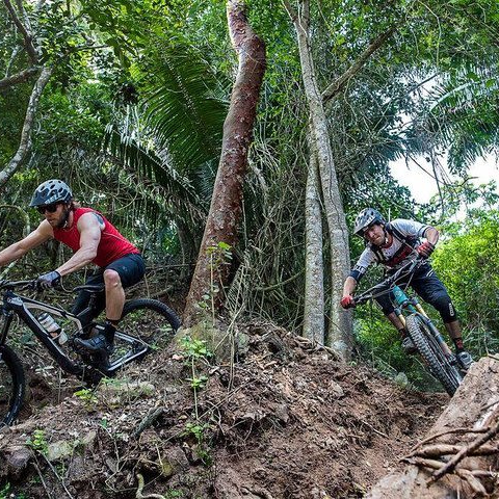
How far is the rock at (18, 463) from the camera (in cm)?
252.9
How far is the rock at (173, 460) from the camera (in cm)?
258.7
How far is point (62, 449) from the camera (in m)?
2.60
